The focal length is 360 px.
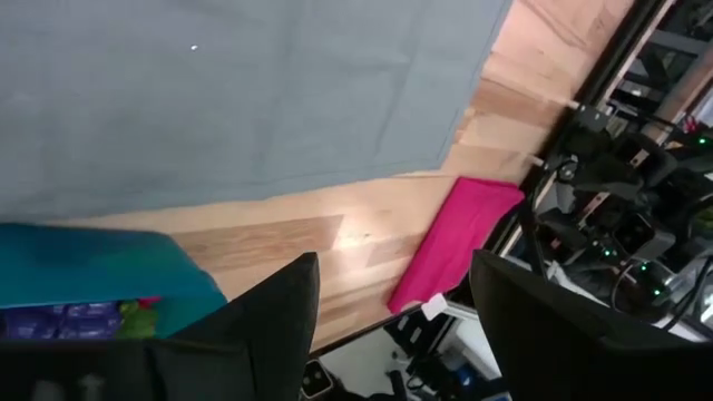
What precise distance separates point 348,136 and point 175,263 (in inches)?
6.35

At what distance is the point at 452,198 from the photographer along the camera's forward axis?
0.50 m

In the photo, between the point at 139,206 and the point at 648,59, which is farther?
the point at 648,59

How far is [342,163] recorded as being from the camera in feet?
1.04

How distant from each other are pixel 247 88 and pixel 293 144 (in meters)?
0.06

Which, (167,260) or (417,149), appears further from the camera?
(417,149)

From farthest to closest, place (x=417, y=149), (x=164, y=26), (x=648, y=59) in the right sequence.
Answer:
(x=648, y=59) → (x=417, y=149) → (x=164, y=26)

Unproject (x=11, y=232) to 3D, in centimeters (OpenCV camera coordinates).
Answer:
(-17.1, 1.4, 17.6)

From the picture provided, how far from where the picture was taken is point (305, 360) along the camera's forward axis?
0.09 m

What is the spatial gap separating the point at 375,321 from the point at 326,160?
0.37 meters

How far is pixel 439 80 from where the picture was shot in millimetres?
340

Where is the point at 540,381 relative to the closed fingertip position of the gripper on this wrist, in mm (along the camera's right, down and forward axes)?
(26, 17, -38)

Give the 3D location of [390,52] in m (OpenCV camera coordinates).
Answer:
(0.024, -0.117, 0.279)

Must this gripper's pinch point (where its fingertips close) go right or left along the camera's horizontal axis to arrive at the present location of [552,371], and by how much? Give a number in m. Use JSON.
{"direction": "right", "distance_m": 0.026}

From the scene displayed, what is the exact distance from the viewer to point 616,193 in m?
0.43

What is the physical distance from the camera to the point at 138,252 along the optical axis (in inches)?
8.33

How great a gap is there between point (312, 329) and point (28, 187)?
17.5cm

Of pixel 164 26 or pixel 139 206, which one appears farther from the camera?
pixel 139 206

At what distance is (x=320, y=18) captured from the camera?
225 millimetres

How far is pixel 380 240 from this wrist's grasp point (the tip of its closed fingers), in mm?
333

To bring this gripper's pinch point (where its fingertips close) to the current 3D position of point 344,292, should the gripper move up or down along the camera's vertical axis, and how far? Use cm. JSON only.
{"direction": "down", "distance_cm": 9.3}

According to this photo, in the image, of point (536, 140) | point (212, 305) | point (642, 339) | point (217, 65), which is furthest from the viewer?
point (536, 140)

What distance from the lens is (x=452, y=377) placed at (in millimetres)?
857

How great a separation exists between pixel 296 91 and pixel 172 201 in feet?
0.36

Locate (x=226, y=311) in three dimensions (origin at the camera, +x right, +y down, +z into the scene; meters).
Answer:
(-0.025, 0.020, 0.069)

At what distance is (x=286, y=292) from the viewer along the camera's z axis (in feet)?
0.25

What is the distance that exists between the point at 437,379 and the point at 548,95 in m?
0.67
